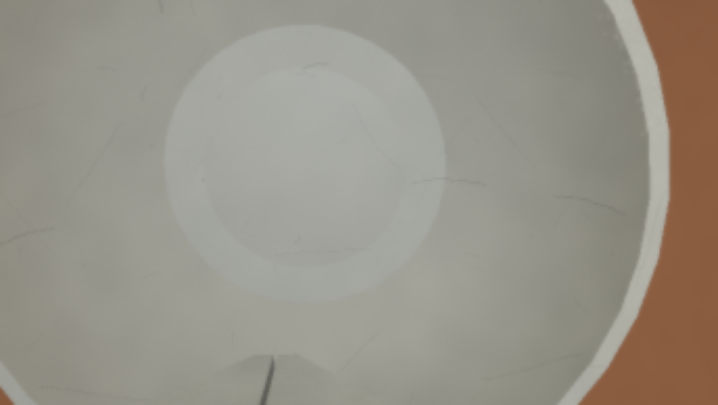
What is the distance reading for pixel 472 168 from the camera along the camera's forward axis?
0.424 feet

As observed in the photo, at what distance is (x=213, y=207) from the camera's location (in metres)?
0.133

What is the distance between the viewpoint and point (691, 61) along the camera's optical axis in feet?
0.443

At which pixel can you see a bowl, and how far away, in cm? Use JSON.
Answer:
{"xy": [293, 132], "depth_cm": 13.0}

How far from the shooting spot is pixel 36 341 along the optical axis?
0.105 metres

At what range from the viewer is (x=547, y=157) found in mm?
116

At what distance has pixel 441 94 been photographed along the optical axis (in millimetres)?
127

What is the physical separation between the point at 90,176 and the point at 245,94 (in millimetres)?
36

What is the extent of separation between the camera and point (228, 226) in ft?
0.442

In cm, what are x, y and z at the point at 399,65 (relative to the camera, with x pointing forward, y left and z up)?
(12.7, -0.9, 2.9)

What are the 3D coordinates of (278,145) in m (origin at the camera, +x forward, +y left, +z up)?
(0.131, 0.018, 0.013)

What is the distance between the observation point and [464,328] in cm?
12.6
